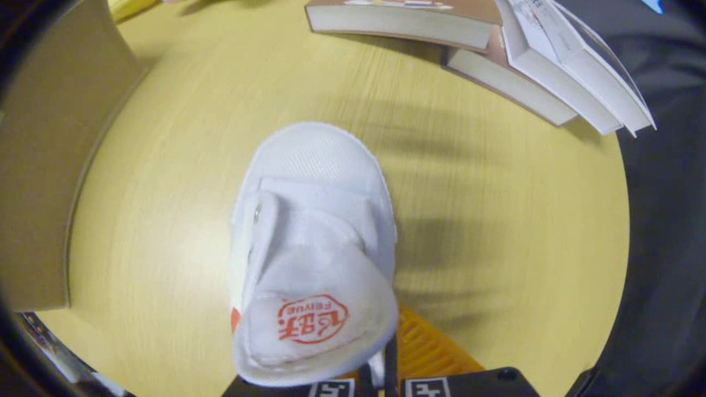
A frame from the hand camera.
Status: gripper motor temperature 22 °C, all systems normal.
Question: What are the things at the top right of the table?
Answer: A few thick books

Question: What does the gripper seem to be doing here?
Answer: It seems to be reaching for or handling a white shoe on a table.

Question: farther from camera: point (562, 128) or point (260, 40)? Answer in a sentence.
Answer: Point (562, 128) is further away.

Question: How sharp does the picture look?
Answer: Slightly blurry, with fisheye distortion

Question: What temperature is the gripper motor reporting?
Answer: The gripper motor is reporting 22 °C.

